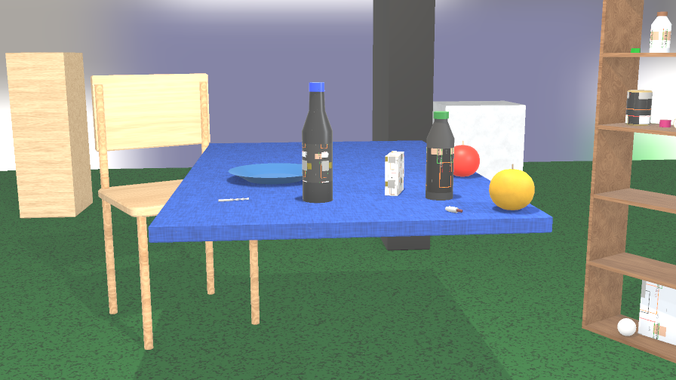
Question: What's the range from the camera to point (373, 343) in meters? Tell me briefly.
Answer: Somewhere near 2.29 m.

Question: Depth of the box at (394, 173) from the viewer in meters? Tell me briefly.
Answer: Depth: 1.44 m.

Question: If I'm looking through this camera, how far away is the bottle at (440, 159) in meters? Tell me briefly.
Answer: Depth: 1.38 m.

Question: please estimate depth for point (520, 199)
Use meters. Tell me briefly.
Answer: About 1.27 m.

